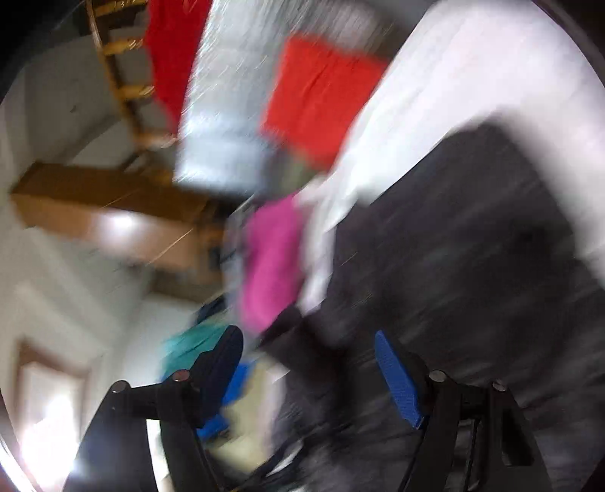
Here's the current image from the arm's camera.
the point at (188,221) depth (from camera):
38.6 in.
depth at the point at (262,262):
22.1 in.
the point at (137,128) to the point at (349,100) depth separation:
9.4 in.
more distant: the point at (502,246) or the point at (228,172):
The point at (228,172).
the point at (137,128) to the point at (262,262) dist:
38.7 in.
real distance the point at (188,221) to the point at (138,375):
136.8 in.
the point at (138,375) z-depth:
108.6 in.
